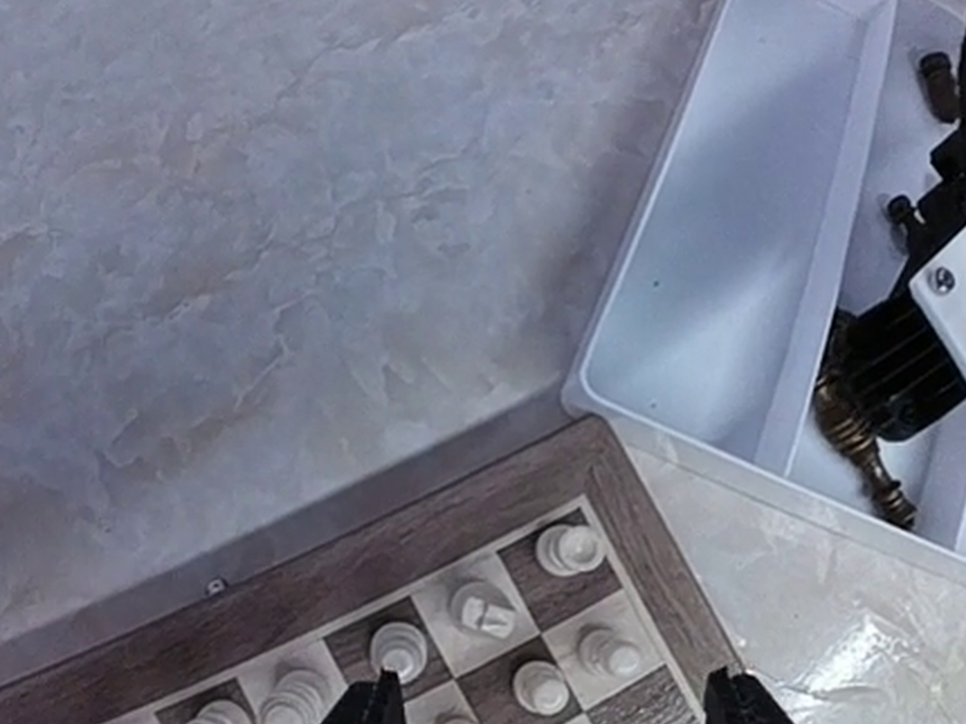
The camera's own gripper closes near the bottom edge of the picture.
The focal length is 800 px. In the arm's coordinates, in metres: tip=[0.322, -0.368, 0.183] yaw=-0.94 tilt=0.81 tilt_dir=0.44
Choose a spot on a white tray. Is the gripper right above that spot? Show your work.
White tray: at (803, 127)
Where the gripper would land: (460, 644)
Error right in the image: about 0.155 m
Error up in the image: about 0.215 m
Image right, in the arm's axes = (cos(yaw), sin(yaw)) = (cos(-0.94), sin(-0.94)) = (0.590, -0.808)
Image up, in the arm's axes = (-sin(yaw), cos(yaw)) = (0.808, 0.590)
Move = error right * image right + error up * image up = 0.155 * (0.590, -0.808) + 0.215 * (0.808, 0.590) = (0.265, 0.002) m
Target = tip + move = (0.322, -0.368) + (0.265, 0.002) = (0.587, -0.366) m
Length of the move = sqrt(0.265^2 + 0.002^2) = 0.265 m
Lined up (within 0.02 m)? 0.265 >= 0.02, so no
